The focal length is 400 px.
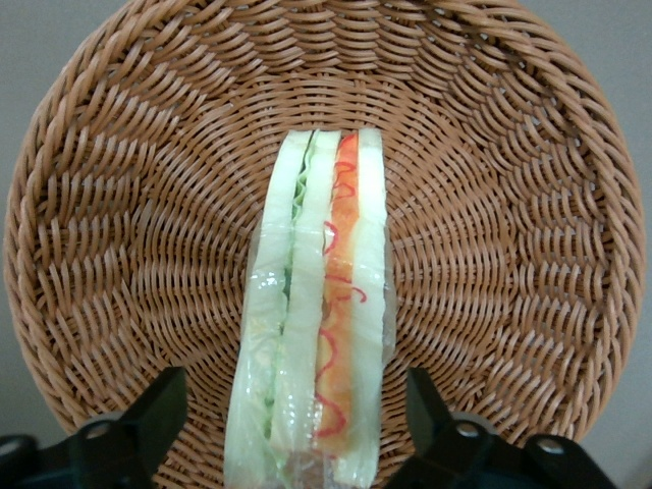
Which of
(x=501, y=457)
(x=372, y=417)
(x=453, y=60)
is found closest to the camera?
(x=501, y=457)

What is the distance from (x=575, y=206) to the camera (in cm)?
18.3

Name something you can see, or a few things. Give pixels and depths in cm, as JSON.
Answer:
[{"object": "sandwich", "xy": [313, 305], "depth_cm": 13.5}]

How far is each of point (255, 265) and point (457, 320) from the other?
0.133 m

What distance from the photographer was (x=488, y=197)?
213 mm

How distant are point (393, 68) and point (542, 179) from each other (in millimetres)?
91

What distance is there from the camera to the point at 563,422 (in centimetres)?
18.9

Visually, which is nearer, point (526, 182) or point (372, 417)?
point (372, 417)

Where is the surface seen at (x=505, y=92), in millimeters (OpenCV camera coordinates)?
(80, -71, 177)

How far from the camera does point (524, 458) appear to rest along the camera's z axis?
0.326 ft

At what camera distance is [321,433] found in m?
0.119

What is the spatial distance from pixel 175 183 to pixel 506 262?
187 millimetres

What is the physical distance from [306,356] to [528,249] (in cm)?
14.7

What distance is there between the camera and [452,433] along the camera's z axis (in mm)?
105

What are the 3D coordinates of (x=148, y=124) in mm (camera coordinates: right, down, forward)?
(-91, -63, 198)

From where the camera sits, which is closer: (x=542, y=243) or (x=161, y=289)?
(x=542, y=243)

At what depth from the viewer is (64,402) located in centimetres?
19.4

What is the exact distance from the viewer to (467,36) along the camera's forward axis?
166mm
